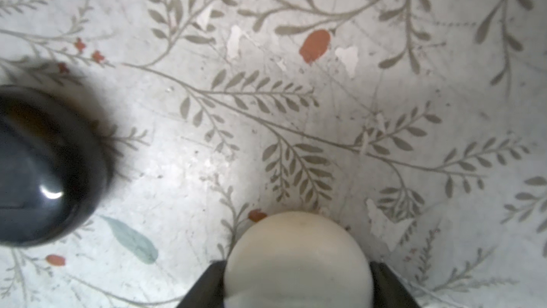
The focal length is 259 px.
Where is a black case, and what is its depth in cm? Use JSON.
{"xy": [19, 166], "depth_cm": 7.6}
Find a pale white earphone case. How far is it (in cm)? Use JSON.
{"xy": [298, 286], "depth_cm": 8.0}
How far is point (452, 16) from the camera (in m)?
0.08
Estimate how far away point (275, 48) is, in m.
0.08
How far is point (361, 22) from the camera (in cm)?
8.1
